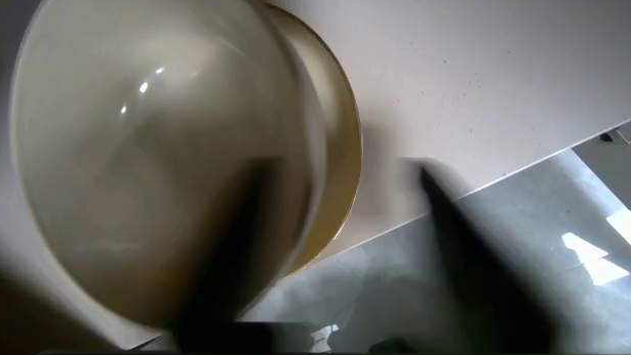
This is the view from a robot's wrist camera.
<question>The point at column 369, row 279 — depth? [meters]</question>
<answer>around 0.614 m</answer>
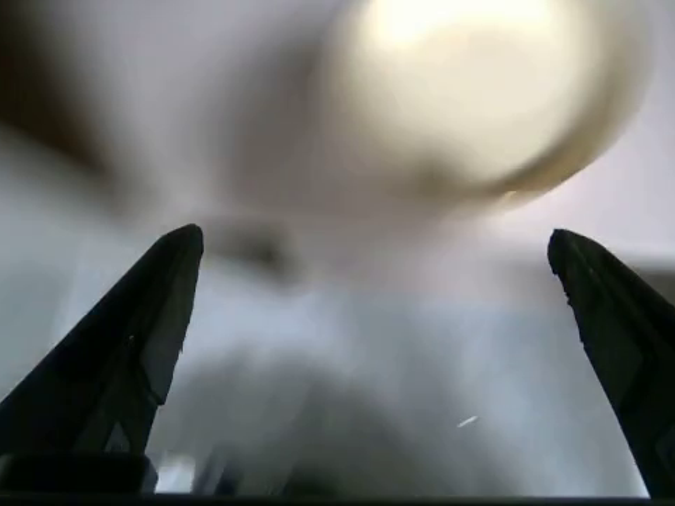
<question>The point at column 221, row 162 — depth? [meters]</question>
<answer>around 0.263 m</answer>
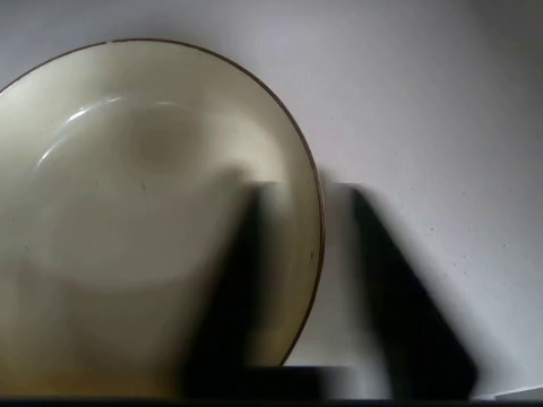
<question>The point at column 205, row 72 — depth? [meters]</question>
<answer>around 0.141 m</answer>
